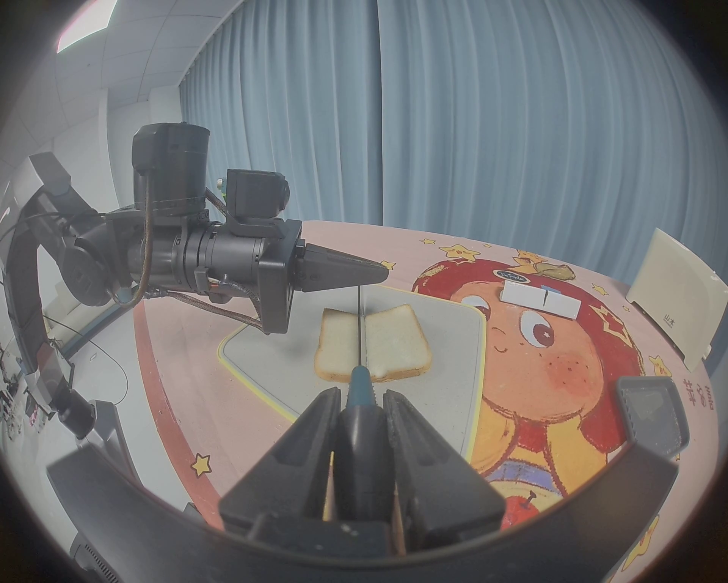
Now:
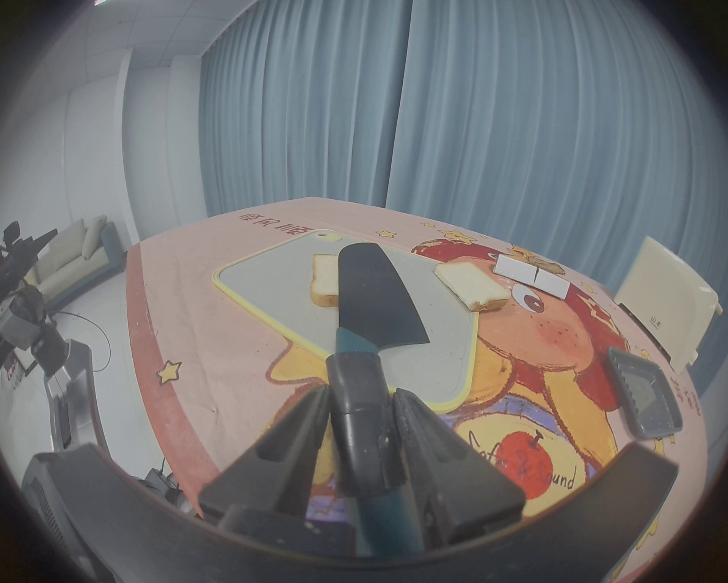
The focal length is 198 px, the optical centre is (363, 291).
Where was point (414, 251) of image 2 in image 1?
[415, 287]
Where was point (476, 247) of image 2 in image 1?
[481, 264]
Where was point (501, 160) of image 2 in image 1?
[495, 152]
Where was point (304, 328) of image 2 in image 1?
hidden
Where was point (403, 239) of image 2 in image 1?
[403, 271]
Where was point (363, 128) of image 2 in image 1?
[349, 136]
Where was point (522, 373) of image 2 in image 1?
[525, 433]
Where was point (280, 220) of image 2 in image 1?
hidden
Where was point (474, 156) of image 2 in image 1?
[467, 151]
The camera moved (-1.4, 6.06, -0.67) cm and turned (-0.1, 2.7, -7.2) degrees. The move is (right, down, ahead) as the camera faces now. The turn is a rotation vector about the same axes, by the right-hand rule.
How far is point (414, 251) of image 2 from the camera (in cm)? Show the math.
Match in image 1: (415, 287)
Lens distortion: small
With the camera's turn undone = (415, 287) rotated by (0.1, -2.7, 7.2) degrees = (405, 293)
Disparity in y = 293 - 251 = 42 px
Pixels from centre = 293 - 291 = 2 px
Depth = (focal length * move down - pixels from centre * move ahead) / disparity = (198 * 6.06 - 2 * (-0.67)) / 42 = (1199.88 - (-1.34)) / 42 = 1201.22 / 42 = 28.6 cm
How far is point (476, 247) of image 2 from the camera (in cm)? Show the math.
Match in image 1: (481, 264)
Lens distortion: too large to triangulate
Depth ~ 34.2 cm
